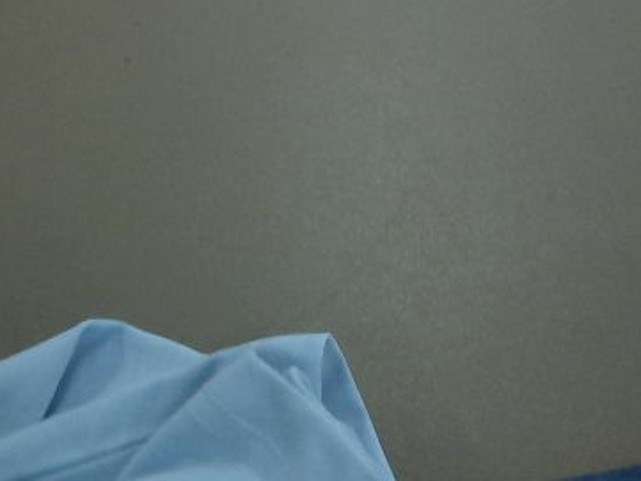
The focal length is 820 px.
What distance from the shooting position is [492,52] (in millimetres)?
333

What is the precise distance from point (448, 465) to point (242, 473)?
2.52 inches

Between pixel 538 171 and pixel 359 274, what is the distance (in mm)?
82

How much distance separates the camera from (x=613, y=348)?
26.2cm

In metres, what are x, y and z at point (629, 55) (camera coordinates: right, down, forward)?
(0.130, -0.077, 0.337)

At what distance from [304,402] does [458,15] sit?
0.202 meters

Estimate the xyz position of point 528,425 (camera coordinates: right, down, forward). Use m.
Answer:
(0.061, 0.054, 0.247)

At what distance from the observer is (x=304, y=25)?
335 mm

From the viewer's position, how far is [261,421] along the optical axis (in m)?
0.210

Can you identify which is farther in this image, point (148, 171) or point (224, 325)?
point (148, 171)

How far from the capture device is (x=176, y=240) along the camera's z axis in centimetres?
27.5

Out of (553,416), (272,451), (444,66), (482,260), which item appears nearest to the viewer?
(272,451)

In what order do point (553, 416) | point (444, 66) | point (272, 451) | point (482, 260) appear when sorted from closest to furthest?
point (272, 451), point (553, 416), point (482, 260), point (444, 66)

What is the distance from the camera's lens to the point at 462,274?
0.273m

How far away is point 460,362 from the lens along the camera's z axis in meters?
0.256

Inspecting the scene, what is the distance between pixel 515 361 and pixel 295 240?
0.265 ft

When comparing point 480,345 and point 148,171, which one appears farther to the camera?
point 148,171

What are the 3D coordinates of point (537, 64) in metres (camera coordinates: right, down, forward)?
(0.089, -0.072, 0.330)

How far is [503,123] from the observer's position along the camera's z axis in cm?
31.1

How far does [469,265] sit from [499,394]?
45 mm

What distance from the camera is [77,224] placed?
0.276m

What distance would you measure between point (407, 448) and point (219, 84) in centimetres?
15.5

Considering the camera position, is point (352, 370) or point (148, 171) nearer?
point (352, 370)
